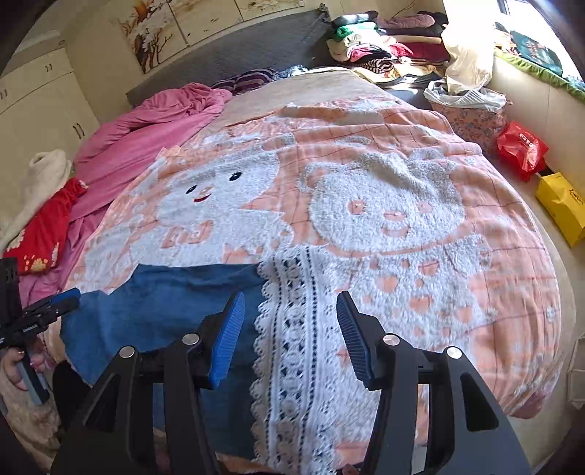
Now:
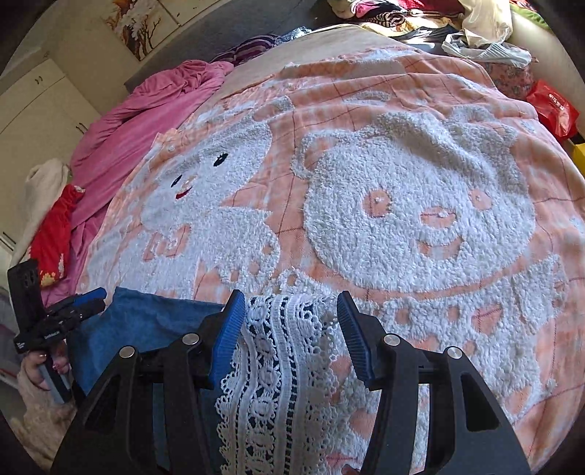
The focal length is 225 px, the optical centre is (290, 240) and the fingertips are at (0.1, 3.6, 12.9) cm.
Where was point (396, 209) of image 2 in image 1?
[368, 210]
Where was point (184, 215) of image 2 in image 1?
[205, 214]
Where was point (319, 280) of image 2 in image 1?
[321, 248]
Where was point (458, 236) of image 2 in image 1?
[407, 225]
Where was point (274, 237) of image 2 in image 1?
[288, 226]
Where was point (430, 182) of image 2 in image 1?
[390, 196]
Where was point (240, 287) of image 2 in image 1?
[263, 257]
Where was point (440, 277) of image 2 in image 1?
[395, 245]
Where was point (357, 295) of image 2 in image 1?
[345, 255]
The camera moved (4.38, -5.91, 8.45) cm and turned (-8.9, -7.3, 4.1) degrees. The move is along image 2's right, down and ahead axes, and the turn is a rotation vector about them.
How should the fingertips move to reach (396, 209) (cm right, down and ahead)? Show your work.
In image 1: (368, 210)
Lens distortion: small
Corrected for the turn = (368, 210) rotated by (8.9, 7.3, -4.1) degrees = (402, 163)
Parallax in y = 163 - 209 = -46 px
Pixels from centre = 163 - 240 = -77 px
Depth = (focal length × move down - pixels from centre × move ahead) / parallax = (225 × (-5.91) - (-77) × 8.45) / (-46) = (-1329.75 - (-650.65)) / (-46) = -679.1 / (-46) = 14.8 cm
Right of the camera ≈ 7.7 cm
Down from the camera ≈ -2.2 cm
From the fingertips = (right, down, depth) - fingertips = (7.7, -2.2, 14.8) - (0.1, 3.6, 12.9) = (7.6, -5.8, 1.9) cm
Would closing now pinch that exact spot? no
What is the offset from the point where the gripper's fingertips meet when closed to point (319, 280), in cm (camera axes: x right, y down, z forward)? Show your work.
In image 1: (321, 248)
Lens distortion: small
Corrected for the turn = (321, 248) rotated by (8.9, 7.3, -4.1) degrees = (351, 209)
Parallax in y = 209 - 280 = -71 px
Pixels from centre = 209 - 240 = -31 px
Depth = (focal length × move down - pixels from centre × move ahead) / parallax = (225 × (-5.91) - (-31) × 8.45) / (-71) = (-1329.75 - (-261.95)) / (-71) = -1067.8 / (-71) = 15.0 cm
Right of the camera = (x - centre x) × depth / focal length = (319 - 290) × 15.0 / 225 = 1.9 cm
Down from the camera = (y - centre y) × depth / focal length = (280 - 240) × 15.0 / 225 = 2.7 cm
From the fingertips = (right, down, depth) - fingertips = (1.9, 2.7, 15.0) - (0.1, 3.6, 12.9) = (1.8, -0.9, 2.1) cm
Would closing now pinch that exact spot? no
